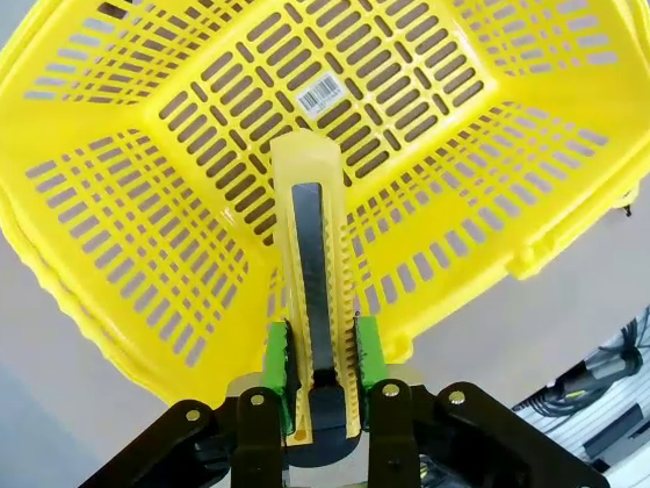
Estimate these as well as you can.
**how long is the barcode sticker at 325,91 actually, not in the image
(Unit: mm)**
37 millimeters

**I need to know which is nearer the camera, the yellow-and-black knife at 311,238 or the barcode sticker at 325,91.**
The yellow-and-black knife

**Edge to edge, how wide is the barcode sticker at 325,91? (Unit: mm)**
25 millimeters

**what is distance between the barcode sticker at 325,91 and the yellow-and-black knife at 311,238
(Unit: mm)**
247 millimeters

